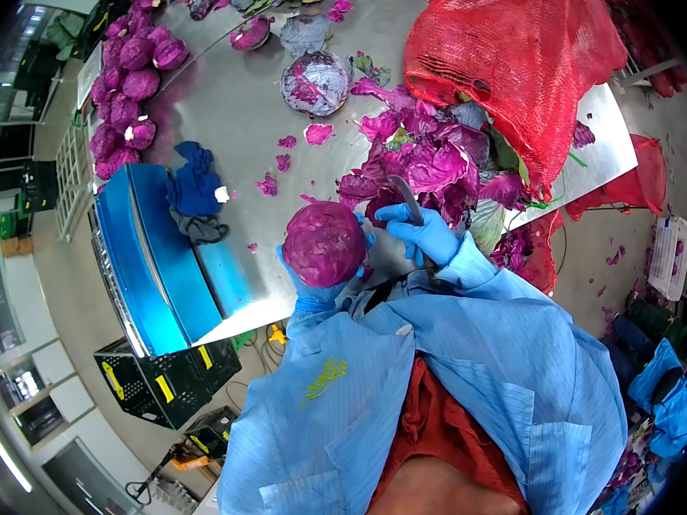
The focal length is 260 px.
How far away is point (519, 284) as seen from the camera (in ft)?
1.16

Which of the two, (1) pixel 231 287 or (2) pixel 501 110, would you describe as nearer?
(2) pixel 501 110

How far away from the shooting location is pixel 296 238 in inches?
13.49

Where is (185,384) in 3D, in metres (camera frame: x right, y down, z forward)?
(-0.653, 0.537, 0.867)

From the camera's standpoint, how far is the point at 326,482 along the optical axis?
5.55 inches

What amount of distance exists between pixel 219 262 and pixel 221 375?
0.75 metres

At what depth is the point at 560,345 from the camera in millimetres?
175

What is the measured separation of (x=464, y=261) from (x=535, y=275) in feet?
3.41

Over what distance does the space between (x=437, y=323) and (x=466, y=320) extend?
0.117ft

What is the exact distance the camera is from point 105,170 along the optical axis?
22.04 inches

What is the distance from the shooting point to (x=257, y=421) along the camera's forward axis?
0.21 m

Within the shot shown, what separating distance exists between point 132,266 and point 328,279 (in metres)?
0.50

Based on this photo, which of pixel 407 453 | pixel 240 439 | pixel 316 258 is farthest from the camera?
pixel 316 258

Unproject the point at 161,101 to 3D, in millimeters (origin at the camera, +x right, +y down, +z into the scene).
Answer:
(-568, -501, 575)

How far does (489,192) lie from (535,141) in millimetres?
148

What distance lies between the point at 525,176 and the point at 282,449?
0.51 m

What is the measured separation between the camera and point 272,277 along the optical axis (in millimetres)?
609

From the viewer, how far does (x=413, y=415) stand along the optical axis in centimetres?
17.0

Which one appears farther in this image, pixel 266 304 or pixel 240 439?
pixel 266 304

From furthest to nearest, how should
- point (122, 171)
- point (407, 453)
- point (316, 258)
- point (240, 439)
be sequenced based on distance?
point (122, 171)
point (316, 258)
point (240, 439)
point (407, 453)

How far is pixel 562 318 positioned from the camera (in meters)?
0.20

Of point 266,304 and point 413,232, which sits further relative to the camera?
point 266,304

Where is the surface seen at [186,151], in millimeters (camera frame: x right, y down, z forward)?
(-403, -278, 558)
